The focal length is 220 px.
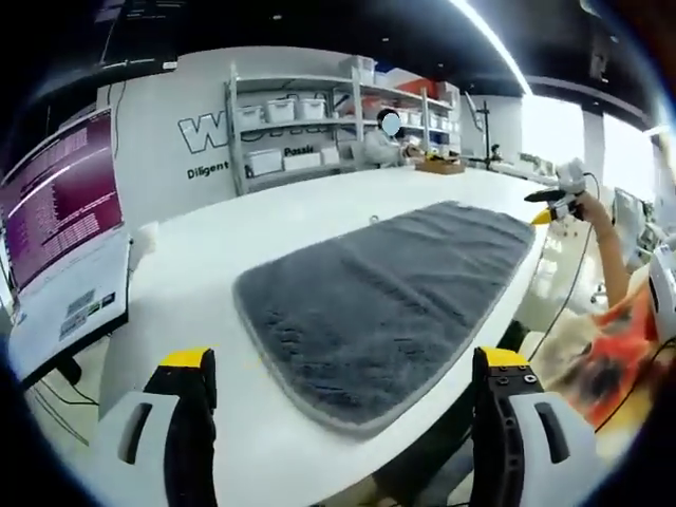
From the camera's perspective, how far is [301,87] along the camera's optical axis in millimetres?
2278

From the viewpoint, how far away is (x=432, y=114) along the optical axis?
325.4cm

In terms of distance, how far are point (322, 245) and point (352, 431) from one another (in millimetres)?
347

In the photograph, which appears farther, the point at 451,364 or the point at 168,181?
the point at 168,181

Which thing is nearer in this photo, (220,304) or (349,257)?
(220,304)

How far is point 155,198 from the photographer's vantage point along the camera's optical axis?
184.0 centimetres

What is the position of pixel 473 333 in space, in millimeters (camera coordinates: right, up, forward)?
(156, -94, 220)

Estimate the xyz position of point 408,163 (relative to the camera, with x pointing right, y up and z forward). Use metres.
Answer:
(0.542, 0.742, 1.681)

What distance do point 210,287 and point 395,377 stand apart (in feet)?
1.072

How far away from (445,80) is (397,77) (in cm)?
145.8

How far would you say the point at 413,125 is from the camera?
309.3 cm

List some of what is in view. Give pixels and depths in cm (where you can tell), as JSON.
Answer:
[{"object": "towel", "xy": [392, 290], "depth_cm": 30.2}, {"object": "table", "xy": [190, 317], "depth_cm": 27.5}, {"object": "monitor", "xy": [61, 227]}]

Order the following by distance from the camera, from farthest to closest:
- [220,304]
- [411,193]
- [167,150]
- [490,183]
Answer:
[167,150], [490,183], [411,193], [220,304]

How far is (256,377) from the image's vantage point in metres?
0.195

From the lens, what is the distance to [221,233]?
0.583 meters

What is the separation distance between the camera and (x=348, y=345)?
22.5 cm

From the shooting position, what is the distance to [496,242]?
1.333 ft

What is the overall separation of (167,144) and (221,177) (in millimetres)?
858
